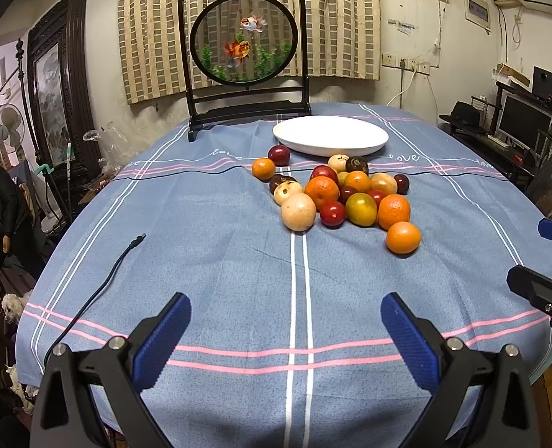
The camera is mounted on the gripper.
Farther one, the spot at (107, 247) or the spot at (153, 67)?

The spot at (153, 67)

Give me the direct distance from the spot at (254, 185) to the spot at (153, 67).

118.4 cm

Tell me the distance between the camera and the spot at (363, 379).

12.6 cm

The spot at (431, 328) or the spot at (254, 185), farther from camera?

The spot at (254, 185)

Looking at this photo, what's the depth of the spot at (249, 316)?

18.6 cm

distance camera the spot at (150, 215)

32.0 cm

